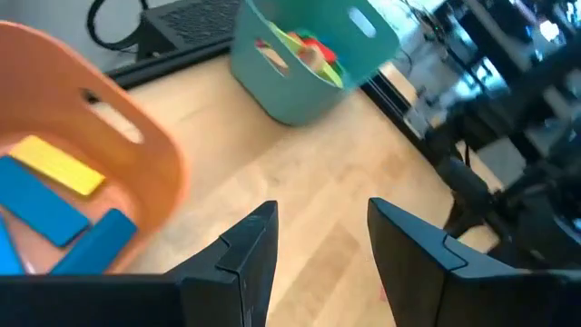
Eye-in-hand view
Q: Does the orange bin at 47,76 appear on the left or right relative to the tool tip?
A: Left.
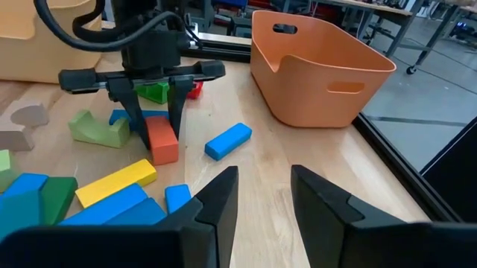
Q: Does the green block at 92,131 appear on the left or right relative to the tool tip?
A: Left.
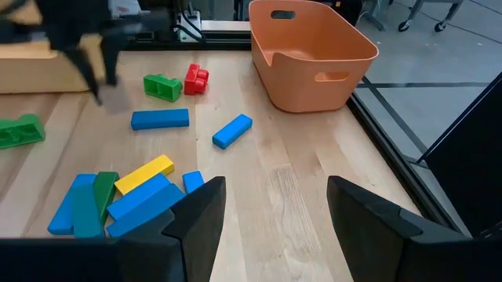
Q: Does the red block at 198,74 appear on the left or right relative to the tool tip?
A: Left.
